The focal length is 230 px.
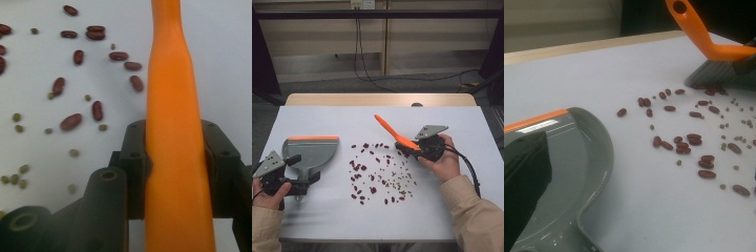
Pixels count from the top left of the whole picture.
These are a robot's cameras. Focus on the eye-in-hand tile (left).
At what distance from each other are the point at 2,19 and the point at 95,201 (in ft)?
0.734

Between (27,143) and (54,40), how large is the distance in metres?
0.102

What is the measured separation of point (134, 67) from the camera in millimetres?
191

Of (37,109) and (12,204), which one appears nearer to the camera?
(12,204)

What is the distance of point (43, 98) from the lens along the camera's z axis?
0.174 m

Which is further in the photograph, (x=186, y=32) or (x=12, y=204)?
(x=186, y=32)

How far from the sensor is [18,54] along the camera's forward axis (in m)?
0.197

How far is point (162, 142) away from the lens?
0.262ft

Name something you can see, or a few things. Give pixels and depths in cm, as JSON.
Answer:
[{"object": "orange handle", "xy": [176, 130], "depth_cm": 7.9}]

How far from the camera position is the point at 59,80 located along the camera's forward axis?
179 millimetres

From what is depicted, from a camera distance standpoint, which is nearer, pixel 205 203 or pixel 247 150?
pixel 205 203

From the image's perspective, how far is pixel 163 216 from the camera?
7.1 centimetres

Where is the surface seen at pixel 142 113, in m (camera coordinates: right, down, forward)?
(0.013, -0.010, 0.170)

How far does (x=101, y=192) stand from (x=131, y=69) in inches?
5.69

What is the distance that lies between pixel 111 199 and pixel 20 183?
0.098m

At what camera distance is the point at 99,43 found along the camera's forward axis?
20.8cm

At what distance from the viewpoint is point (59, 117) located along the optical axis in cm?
16.6

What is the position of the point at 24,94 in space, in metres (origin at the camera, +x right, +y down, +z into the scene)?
(-0.073, -0.024, 0.176)
